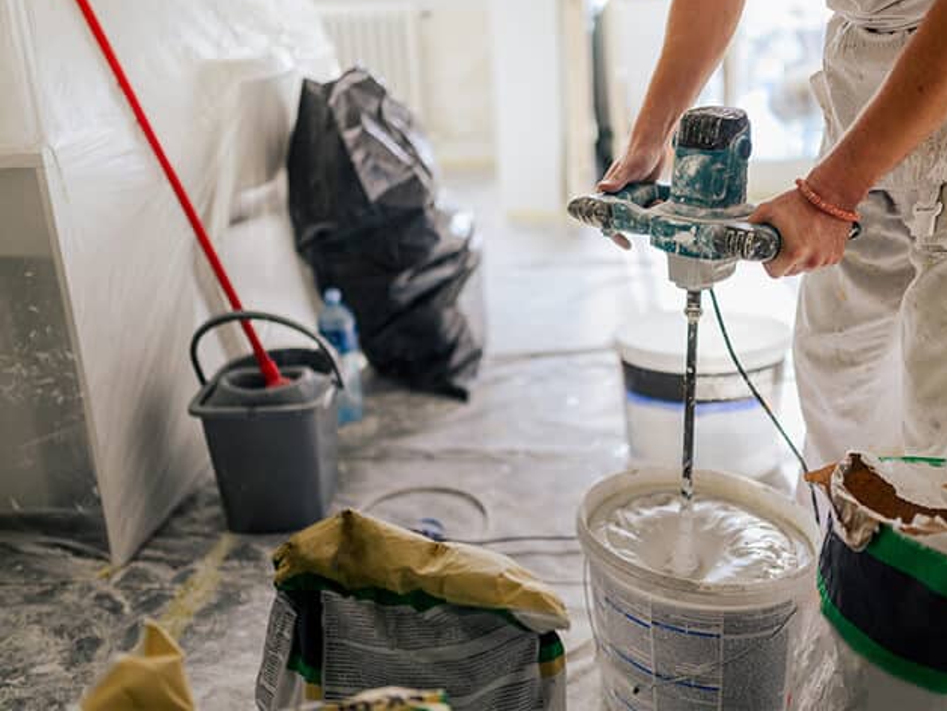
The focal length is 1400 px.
From where the picture was taken, the paint mixer drill is about 197 centimetres away.
From where the picture was taken, the bucket lid is about 282 centimetres away.
From where the picture was taken, the bucket of white paint seen at (715, 390) is about 280 centimetres away.
From where the picture was taken, the point at (637, 512) is about 226 centimetres away.
From where the picture was taken, the grey mop bucket seen at (270, 432) is about 270 centimetres away.
From where the picture was taken, the point at (377, 592) is about 205 centimetres away.
The point at (432, 369) is at a depth of 343 centimetres.
Measured from the camera, the point at (932, 67) is 190 centimetres away.
